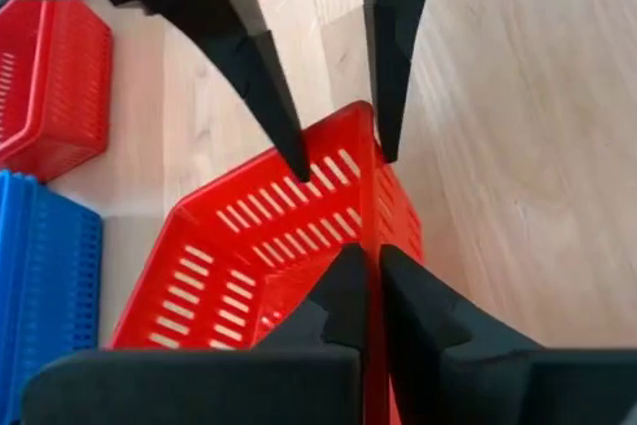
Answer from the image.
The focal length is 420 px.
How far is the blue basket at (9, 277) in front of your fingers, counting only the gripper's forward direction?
Close to 4.7 inches.
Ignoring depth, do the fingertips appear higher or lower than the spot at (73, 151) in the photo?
In the photo, the fingertips appear lower than the spot at (73, 151).
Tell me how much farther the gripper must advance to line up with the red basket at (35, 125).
About 7.7 inches.
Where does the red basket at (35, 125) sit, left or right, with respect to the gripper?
The red basket at (35, 125)? left.
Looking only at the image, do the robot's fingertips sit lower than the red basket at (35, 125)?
Yes.
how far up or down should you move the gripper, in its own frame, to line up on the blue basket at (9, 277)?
Move the gripper 3.0 inches down.
